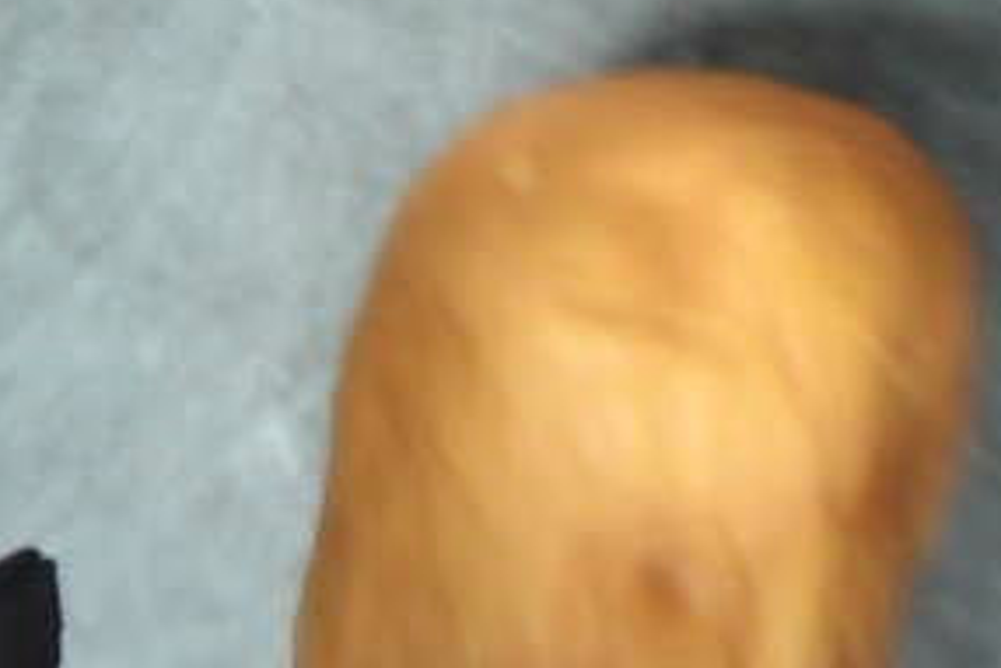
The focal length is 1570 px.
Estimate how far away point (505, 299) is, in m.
0.11
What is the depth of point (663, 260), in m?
0.11
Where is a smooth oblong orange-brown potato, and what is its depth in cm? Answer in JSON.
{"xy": [659, 382], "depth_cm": 10.6}
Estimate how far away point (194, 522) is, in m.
0.17
